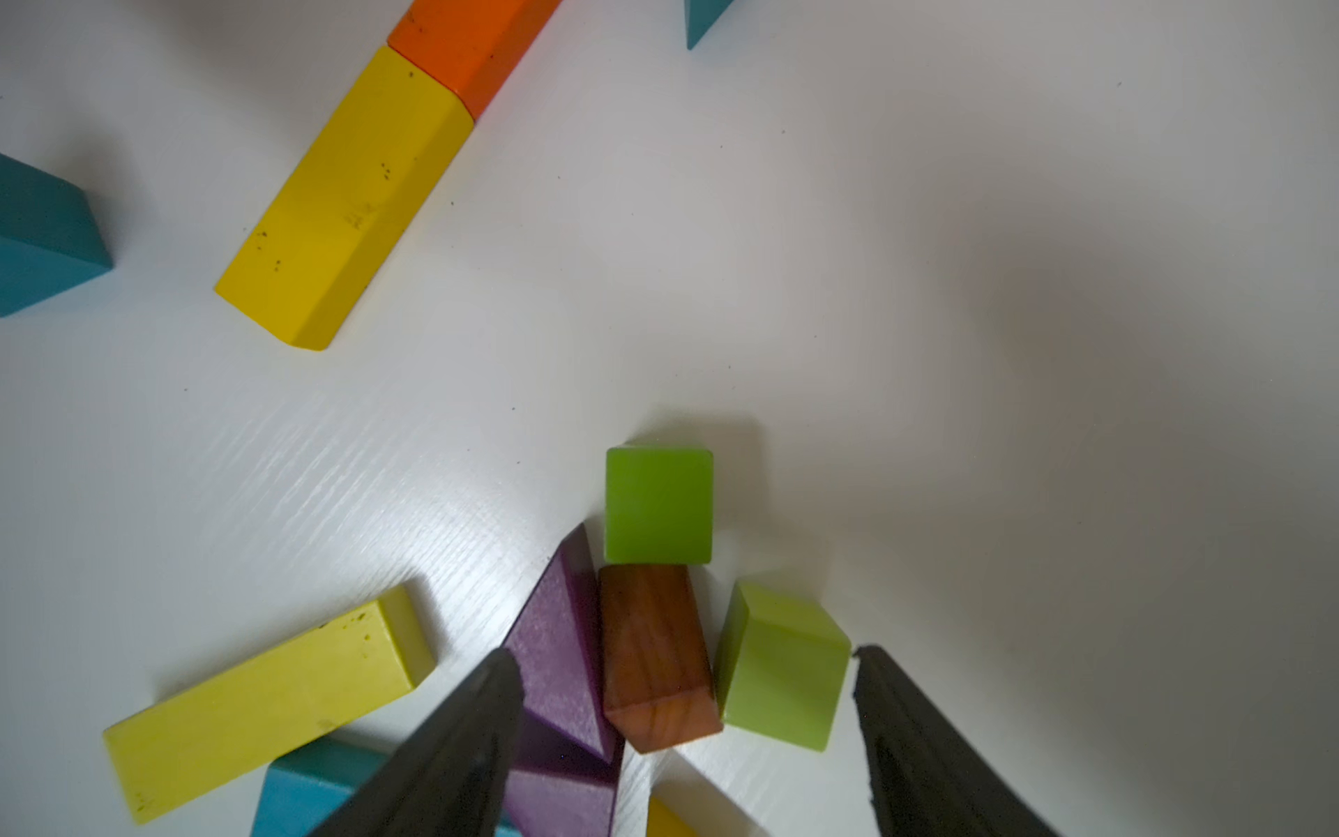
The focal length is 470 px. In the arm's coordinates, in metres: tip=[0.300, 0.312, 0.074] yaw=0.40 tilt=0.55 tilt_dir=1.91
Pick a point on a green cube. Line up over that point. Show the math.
Green cube: pixel (657, 480)
Going straight down, the gripper lands at: (670, 606)
Gap right in the image: about -0.005 m
Gap up in the image: about 0.036 m
Image right, in the arm's axes = (cos(yaw), sin(yaw)) = (cos(0.40), sin(0.40)) = (0.921, 0.389)
Image up, in the arm's axes = (-sin(yaw), cos(yaw)) = (-0.389, 0.921)
Move = gap right * image right + gap up * image up = -0.005 * (0.921, 0.389) + 0.036 * (-0.389, 0.921) = (-0.019, 0.031) m
New position = tip + move = (0.300, 0.312) + (-0.019, 0.031) = (0.281, 0.343) m
Distance to move = sqrt((-0.019)^2 + 0.031^2) = 0.036 m
Lined up to begin with (within 0.02 m)? 0.036 >= 0.02, so no
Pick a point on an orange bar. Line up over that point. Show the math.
Orange bar: pixel (467, 39)
Going straight down, the gripper lands at: (670, 606)
Gap right in the image: about -0.070 m
Gap up in the image: about 0.171 m
Image right, in the arm's axes = (cos(yaw), sin(yaw)) = (cos(0.40), sin(0.40)) = (0.921, 0.389)
Image up, in the arm's axes = (-sin(yaw), cos(yaw)) = (-0.389, 0.921)
Move = gap right * image right + gap up * image up = -0.070 * (0.921, 0.389) + 0.171 * (-0.389, 0.921) = (-0.131, 0.130) m
New position = tip + move = (0.300, 0.312) + (-0.131, 0.130) = (0.169, 0.442) m
Distance to move = sqrt((-0.131)^2 + 0.130^2) = 0.185 m
Lined up to begin with (within 0.02 m)? 0.185 >= 0.02, so no
